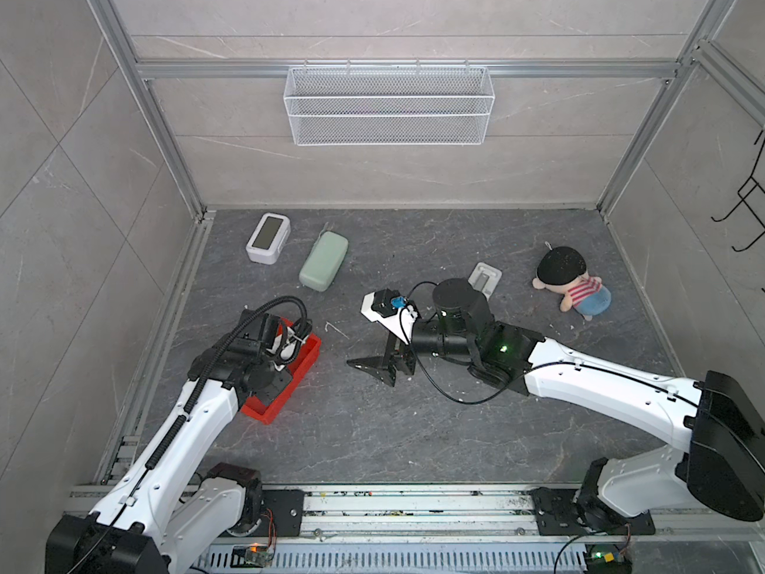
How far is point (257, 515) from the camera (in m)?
0.683
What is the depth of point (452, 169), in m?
1.171
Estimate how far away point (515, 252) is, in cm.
113.1
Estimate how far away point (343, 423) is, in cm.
85.3
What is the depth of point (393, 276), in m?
1.086
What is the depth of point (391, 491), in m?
0.784
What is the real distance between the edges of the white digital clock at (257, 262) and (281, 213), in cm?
14.7
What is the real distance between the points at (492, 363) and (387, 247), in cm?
60.6
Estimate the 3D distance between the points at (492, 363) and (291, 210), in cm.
80.6
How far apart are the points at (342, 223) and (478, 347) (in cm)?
69.4
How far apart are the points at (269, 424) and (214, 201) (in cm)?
69.7
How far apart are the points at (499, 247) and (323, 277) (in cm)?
47.4
